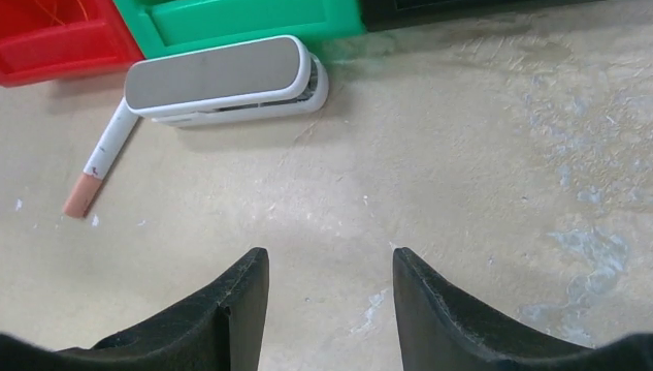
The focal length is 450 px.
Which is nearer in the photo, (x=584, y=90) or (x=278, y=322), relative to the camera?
(x=584, y=90)

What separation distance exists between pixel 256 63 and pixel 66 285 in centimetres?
19.7

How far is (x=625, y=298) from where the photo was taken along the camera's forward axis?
18.2 cm

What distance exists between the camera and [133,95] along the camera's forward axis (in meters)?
0.240

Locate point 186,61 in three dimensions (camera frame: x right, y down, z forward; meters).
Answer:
(-0.070, -0.062, 0.230)

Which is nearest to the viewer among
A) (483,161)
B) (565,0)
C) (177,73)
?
(565,0)

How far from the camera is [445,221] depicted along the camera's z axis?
21.2 centimetres

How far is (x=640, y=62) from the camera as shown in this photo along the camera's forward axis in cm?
19.3

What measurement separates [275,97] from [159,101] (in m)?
0.066

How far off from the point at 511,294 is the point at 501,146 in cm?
6.8

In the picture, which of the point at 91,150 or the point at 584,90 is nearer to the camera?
the point at 584,90

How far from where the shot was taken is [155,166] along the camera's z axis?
276 millimetres

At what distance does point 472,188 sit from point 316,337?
108mm

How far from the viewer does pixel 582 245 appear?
191 millimetres

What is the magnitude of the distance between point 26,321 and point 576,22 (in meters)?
0.368

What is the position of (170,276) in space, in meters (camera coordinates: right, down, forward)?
(-0.091, 0.053, 0.261)

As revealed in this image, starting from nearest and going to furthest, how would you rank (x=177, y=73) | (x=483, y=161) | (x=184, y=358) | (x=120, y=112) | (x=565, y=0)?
(x=184, y=358) → (x=565, y=0) → (x=483, y=161) → (x=177, y=73) → (x=120, y=112)

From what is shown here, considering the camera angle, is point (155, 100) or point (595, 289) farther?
point (155, 100)

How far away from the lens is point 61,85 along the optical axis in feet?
1.025

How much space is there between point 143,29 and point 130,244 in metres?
0.126

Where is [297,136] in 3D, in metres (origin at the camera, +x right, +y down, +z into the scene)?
(-0.016, -0.026, 0.245)

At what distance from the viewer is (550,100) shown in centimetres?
20.4

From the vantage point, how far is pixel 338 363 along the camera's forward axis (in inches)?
8.68
